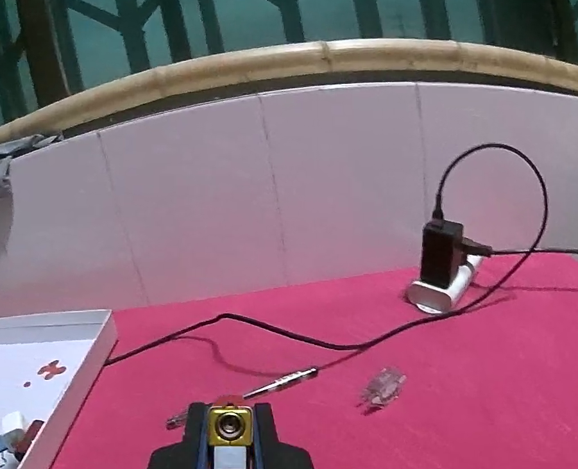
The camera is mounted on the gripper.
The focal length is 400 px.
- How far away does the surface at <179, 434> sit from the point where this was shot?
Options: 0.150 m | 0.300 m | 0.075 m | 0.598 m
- 0.300 m
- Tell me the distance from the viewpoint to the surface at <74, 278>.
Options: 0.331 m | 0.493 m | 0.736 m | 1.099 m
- 0.493 m
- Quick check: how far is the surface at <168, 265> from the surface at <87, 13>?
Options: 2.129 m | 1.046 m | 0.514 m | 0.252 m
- 0.514 m
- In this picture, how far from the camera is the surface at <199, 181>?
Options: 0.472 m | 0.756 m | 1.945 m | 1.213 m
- 0.472 m
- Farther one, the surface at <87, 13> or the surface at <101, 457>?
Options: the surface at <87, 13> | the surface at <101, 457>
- the surface at <87, 13>
